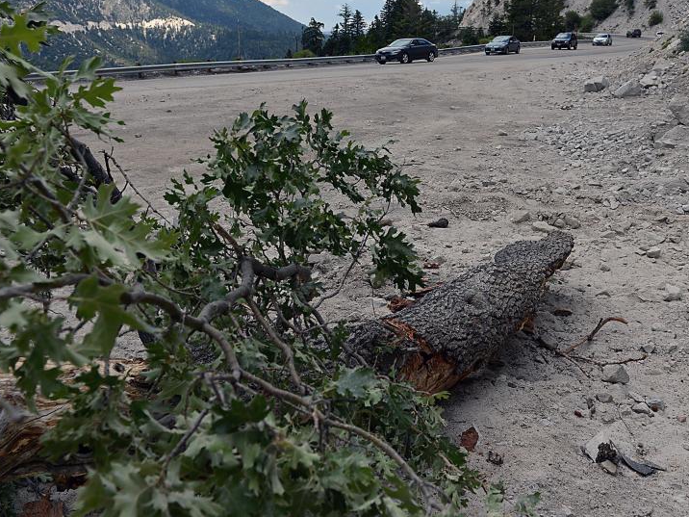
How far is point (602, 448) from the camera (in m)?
3.37
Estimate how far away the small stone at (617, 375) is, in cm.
405.9
